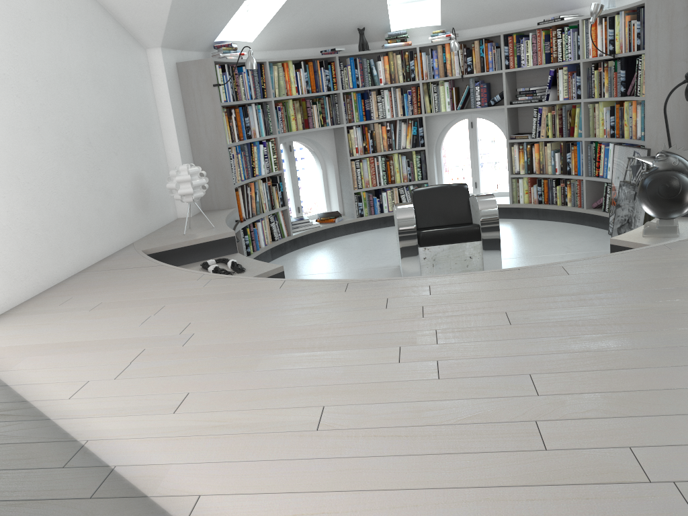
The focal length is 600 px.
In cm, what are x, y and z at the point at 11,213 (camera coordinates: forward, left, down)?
(324, 181, -14)

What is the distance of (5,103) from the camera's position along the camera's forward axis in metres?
3.27

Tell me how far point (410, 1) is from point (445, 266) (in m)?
3.50

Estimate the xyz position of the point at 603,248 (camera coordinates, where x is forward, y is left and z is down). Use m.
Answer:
(5.30, -2.31, 0.08)

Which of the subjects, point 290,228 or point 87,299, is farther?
point 290,228

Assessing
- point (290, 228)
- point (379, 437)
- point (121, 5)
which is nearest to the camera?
point (379, 437)

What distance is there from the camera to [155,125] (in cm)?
511

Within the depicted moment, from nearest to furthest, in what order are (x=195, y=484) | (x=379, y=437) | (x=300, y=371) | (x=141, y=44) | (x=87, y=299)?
(x=195, y=484), (x=379, y=437), (x=300, y=371), (x=87, y=299), (x=141, y=44)

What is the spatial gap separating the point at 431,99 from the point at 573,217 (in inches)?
82.2

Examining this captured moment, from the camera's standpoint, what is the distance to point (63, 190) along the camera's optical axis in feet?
12.2

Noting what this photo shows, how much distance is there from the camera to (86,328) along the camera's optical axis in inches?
107

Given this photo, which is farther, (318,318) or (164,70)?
(164,70)

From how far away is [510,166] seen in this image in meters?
6.71

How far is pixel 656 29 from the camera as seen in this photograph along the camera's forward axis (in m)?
4.82

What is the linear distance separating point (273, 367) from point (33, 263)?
2033mm

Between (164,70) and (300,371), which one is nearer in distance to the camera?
(300,371)

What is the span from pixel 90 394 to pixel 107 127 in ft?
9.11

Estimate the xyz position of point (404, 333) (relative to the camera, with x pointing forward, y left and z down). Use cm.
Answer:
(222, -23, 35)

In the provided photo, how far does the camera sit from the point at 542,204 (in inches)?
259

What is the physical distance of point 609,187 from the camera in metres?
5.77

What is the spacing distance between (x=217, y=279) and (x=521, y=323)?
172cm

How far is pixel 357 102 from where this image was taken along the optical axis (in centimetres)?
689

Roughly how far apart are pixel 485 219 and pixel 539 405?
3289 millimetres
